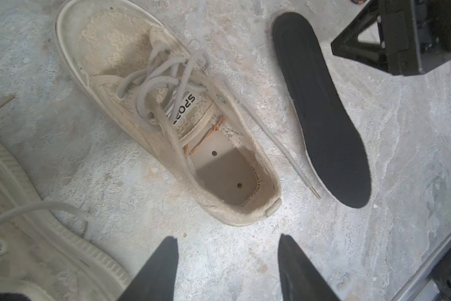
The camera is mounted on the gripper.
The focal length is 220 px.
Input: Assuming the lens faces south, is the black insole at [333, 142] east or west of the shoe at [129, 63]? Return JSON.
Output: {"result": "west"}
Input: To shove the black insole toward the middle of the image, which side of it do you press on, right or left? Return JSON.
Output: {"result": "right"}
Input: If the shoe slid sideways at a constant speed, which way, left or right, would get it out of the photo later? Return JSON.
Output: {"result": "right"}
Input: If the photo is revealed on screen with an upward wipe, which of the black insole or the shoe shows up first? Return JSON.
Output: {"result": "the black insole"}
